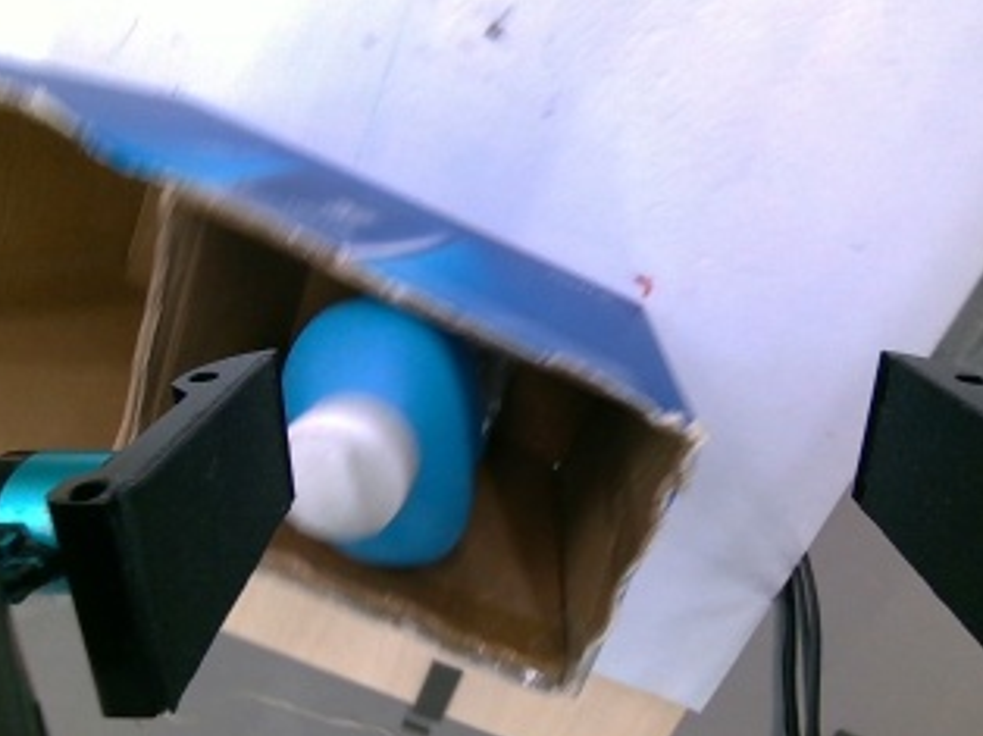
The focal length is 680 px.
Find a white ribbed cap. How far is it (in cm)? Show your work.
Position in the image: (355, 455)
Endpoints: (353, 396), (353, 537)
Size in the image = 537 - 396 = 141 px
Physical size ≈ 3.3 cm
Depth = focal length × physical size / size in the image = 680 × 3.3 / 141 = 15.9 cm
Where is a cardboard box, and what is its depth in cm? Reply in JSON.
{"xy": [57, 183], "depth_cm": 28.7}
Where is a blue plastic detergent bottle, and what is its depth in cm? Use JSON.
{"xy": [383, 377], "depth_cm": 17.7}
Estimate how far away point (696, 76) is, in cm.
30.6
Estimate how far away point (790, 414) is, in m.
0.350
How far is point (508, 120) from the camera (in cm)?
31.6
